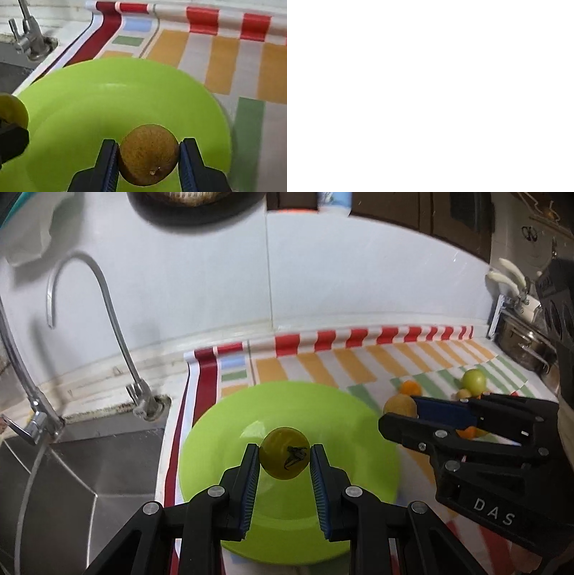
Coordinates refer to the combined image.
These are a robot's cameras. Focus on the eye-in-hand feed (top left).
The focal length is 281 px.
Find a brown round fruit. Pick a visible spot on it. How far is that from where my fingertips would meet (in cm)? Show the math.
Where the fingertips would meet: pixel (150, 149), depth ≈ 12.9 cm
Brown round fruit: pixel (148, 155), depth ≈ 11.1 cm
Forward = object depth − fingertip depth = 11.1 − 12.9 = -1.8 cm
Right of the fingertips ≈ -0.1 cm
Down from the fingertips ≈ -0.2 cm
Straight-line distance = √(forward² + right² + down²) = √((-1.8)² + (-0.1)² + (-0.2)²) = 1.8 cm
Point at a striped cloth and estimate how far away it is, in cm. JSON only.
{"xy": [280, 77], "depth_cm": 29.2}
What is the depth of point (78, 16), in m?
0.45
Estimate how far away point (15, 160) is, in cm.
22.4
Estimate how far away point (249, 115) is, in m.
0.26
